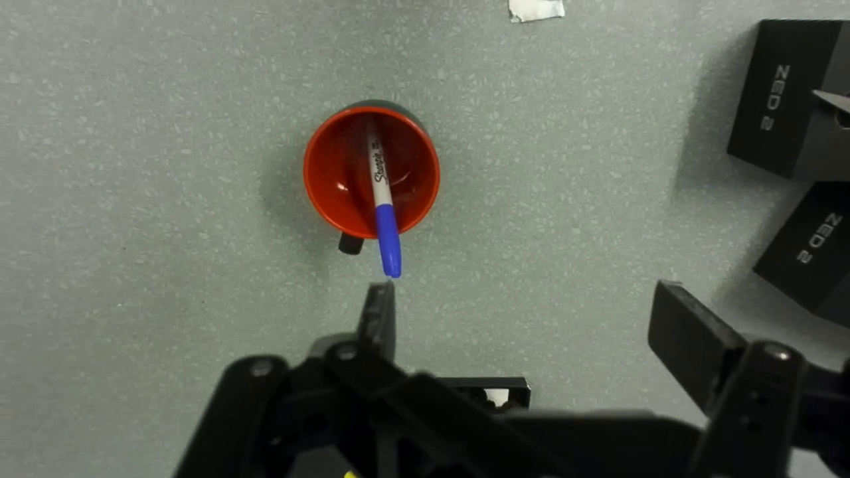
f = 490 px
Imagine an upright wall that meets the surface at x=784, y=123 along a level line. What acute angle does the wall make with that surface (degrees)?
1°.
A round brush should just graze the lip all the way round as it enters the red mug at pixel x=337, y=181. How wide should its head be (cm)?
8.3 cm.
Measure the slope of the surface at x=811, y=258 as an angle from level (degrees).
90°.
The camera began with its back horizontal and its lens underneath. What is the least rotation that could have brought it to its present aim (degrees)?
23°.
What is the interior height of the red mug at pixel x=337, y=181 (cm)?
7.9 cm.
